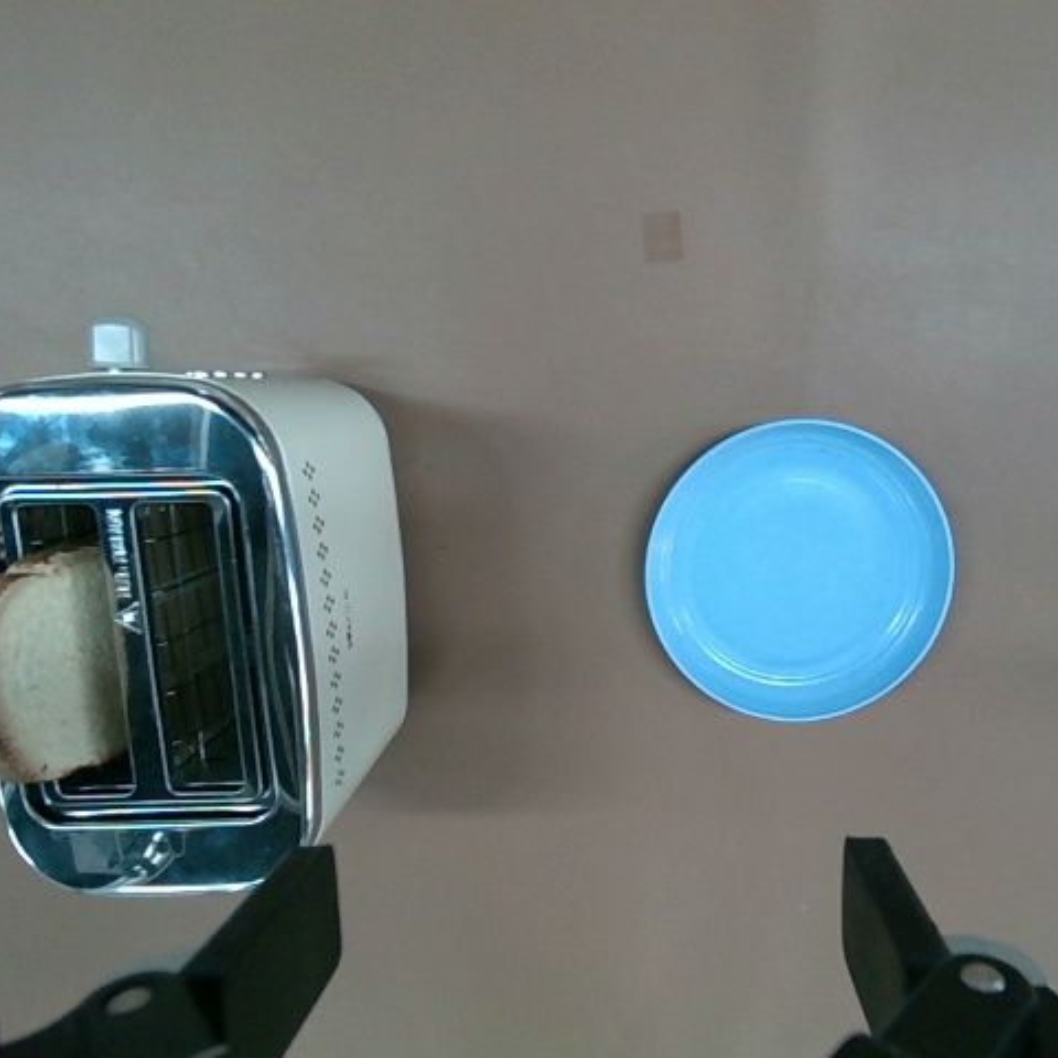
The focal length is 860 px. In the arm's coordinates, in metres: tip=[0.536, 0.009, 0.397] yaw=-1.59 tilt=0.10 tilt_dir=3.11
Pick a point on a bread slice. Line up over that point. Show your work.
Bread slice: at (34, 651)
Where the gripper would land: (635, 515)
Error right in the picture ≈ -0.256 m
Error up in the picture ≈ -0.020 m
Picture right, in the arm's axes = (cos(yaw), sin(yaw)) = (cos(-1.59), sin(-1.59)) = (-0.019, -1.000)
Picture up, in the arm's axes = (-sin(yaw), cos(yaw)) = (1.000, -0.019)
Move = error right × picture right + error up × picture up = -0.256 × (-0.019, -1.000) + (-0.020) × (1.000, -0.019) = (-0.015, 0.256) m
Target = tip + move = (0.536, 0.009) + (-0.015, 0.256) = (0.521, 0.265) m
Distance to move = √((-0.015)² + 0.256²) = 0.256 m
Already lined up (within 0.02 m)? 0.256 ≥ 0.02, so no
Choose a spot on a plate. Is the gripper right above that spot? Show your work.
Plate: at (799, 567)
Where the gripper would land: (635, 515)
Error right in the picture ≈ 0.107 m
Error up in the picture ≈ -0.035 m
Picture right, in the arm's axes = (cos(yaw), sin(yaw)) = (cos(-1.59), sin(-1.59)) = (-0.019, -1.000)
Picture up, in the arm's axes = (-sin(yaw), cos(yaw)) = (1.000, -0.019)
Move = error right × picture right + error up × picture up = 0.107 × (-0.019, -1.000) + (-0.035) × (1.000, -0.019) = (-0.037, -0.106) m
Target = tip + move = (0.536, 0.009) + (-0.037, -0.106) = (0.499, -0.097) m
Distance to move = √((-0.037)² + (-0.106)²) = 0.112 m
Lined up (within 0.02 m)? 0.112 ≥ 0.02, so no
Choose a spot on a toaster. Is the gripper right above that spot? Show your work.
Toaster: at (230, 490)
Where the gripper would land: (635, 515)
Error right in the picture ≈ -0.174 m
Error up in the picture ≈ 0.046 m
Picture right, in the arm's axes = (cos(yaw), sin(yaw)) = (cos(-1.59), sin(-1.59)) = (-0.019, -1.000)
Picture up, in the arm's axes = (-sin(yaw), cos(yaw)) = (1.000, -0.019)
Move = error right × picture right + error up × picture up = -0.174 × (-0.019, -1.000) + 0.046 × (1.000, -0.019) = (0.049, 0.173) m
Target = tip + move = (0.536, 0.009) + (0.049, 0.173) = (0.585, 0.182) m
Distance to move = √(0.049² + 0.173²) = 0.180 m
Lined up (within 0.02 m)? 0.180 ≥ 0.02, so no
